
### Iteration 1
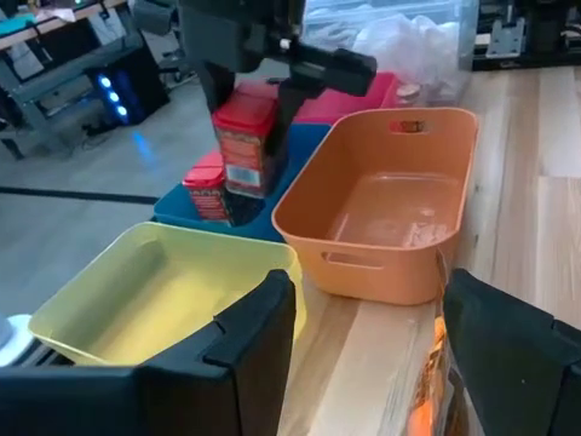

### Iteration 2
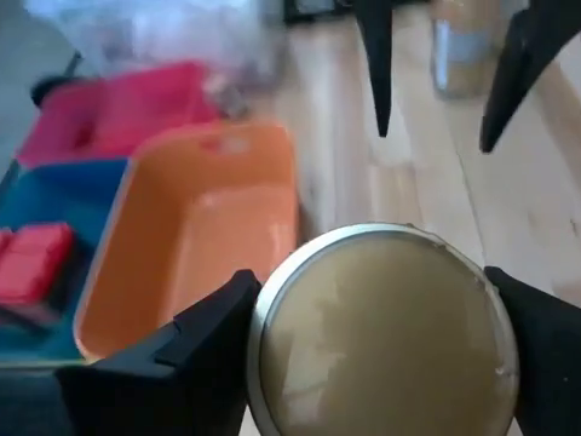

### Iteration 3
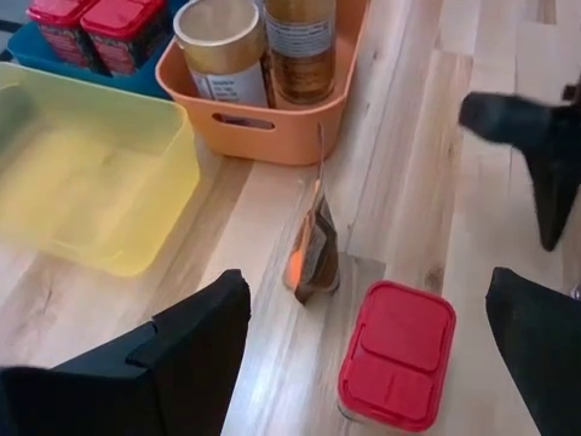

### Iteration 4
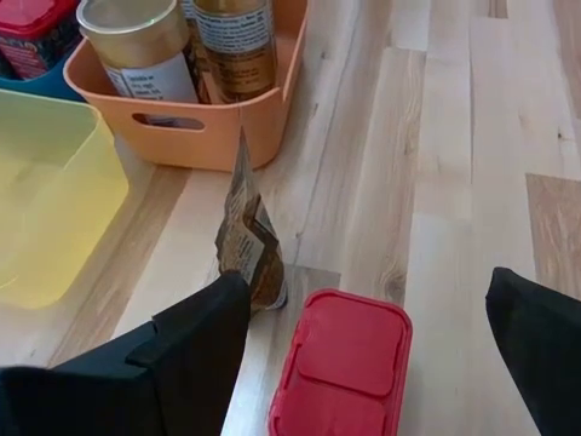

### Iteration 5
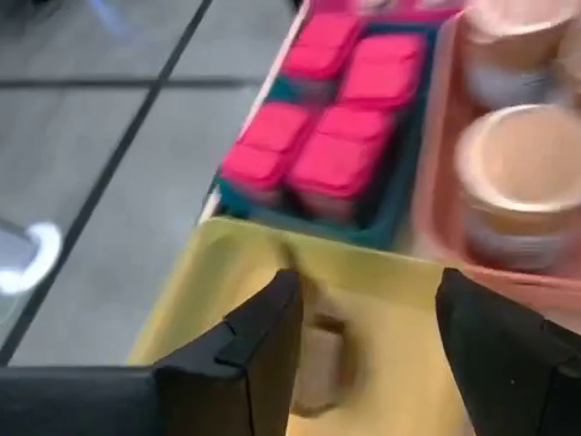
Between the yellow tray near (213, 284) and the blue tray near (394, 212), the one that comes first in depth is the blue tray.
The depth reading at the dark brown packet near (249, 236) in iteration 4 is twenty-one centimetres.
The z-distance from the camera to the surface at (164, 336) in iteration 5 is twenty-six centimetres.
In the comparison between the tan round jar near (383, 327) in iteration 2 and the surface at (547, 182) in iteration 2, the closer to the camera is the tan round jar near (383, 327) in iteration 2.
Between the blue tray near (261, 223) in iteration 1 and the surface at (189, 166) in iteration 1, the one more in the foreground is the blue tray near (261, 223) in iteration 1.
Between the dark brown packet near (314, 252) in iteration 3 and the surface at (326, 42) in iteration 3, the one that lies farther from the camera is the surface at (326, 42) in iteration 3.
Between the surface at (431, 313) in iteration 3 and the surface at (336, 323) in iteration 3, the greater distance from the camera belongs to the surface at (336, 323) in iteration 3.
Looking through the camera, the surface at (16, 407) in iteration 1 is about four centimetres away.
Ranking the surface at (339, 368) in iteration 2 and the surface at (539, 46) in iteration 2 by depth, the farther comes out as the surface at (539, 46) in iteration 2.
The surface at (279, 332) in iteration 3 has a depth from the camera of twenty-eight centimetres.
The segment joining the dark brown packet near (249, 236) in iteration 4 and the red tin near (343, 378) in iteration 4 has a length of nine centimetres.
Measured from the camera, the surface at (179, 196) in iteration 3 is thirty-three centimetres away.
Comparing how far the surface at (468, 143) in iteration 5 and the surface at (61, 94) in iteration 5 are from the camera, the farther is the surface at (61, 94) in iteration 5.
